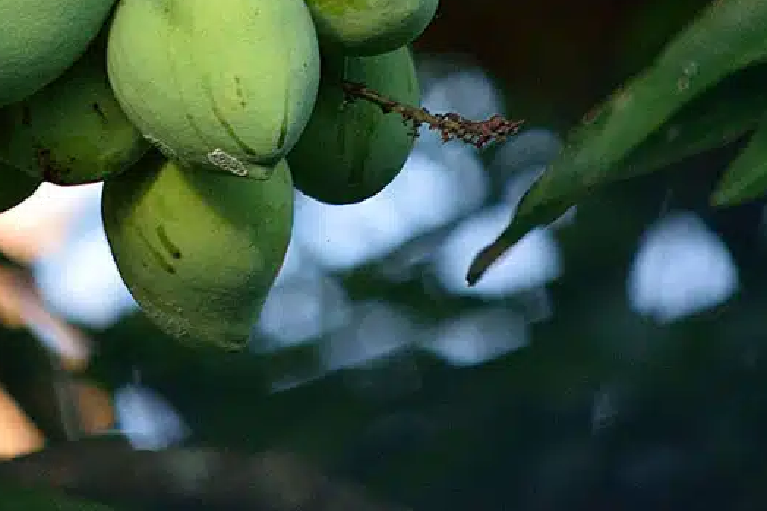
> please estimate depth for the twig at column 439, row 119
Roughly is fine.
Roughly 100cm.
